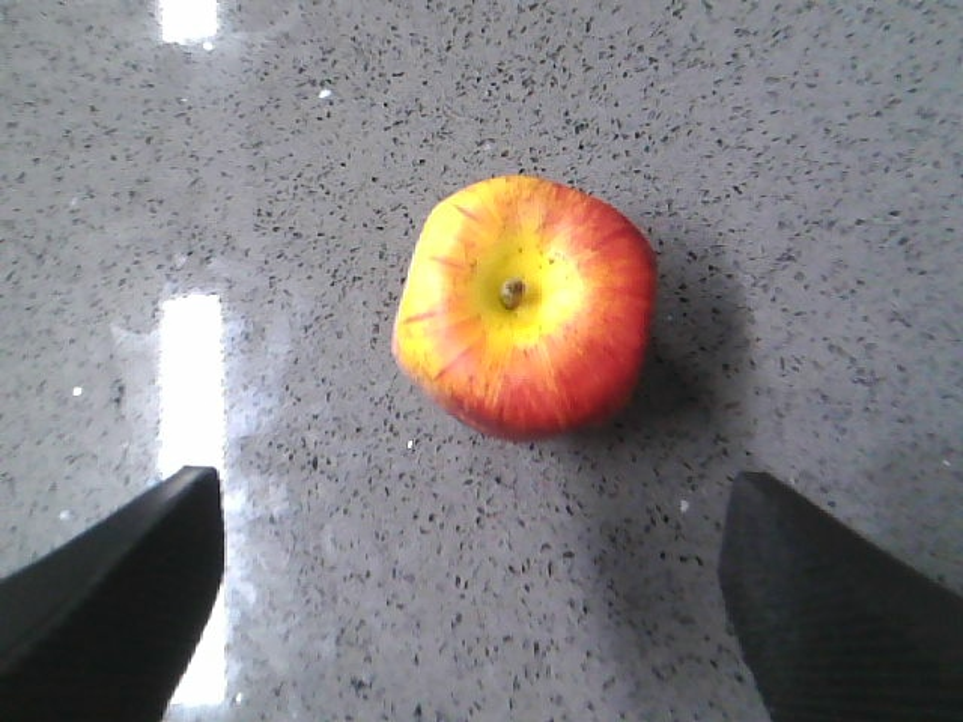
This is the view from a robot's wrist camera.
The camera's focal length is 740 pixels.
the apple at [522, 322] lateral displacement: 1 cm to the right.
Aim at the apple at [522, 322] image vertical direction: Up.
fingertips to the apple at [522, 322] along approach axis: 6 cm.
